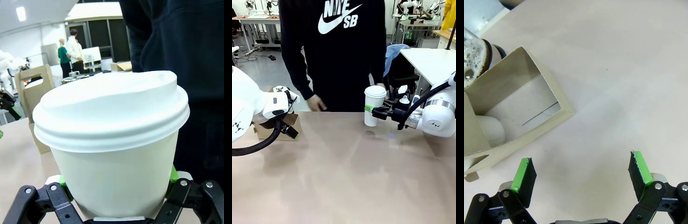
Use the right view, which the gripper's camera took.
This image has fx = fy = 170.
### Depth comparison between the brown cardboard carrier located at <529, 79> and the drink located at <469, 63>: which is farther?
That would be the brown cardboard carrier.

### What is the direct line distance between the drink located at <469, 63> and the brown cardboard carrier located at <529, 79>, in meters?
approx 0.100 m

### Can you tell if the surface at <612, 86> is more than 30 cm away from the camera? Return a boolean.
False

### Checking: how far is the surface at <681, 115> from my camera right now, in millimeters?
It's roughly 223 mm from the lens.

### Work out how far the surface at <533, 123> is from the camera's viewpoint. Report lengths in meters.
Maybe 0.252 m.

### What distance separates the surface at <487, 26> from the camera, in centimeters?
That's 29.0 cm.

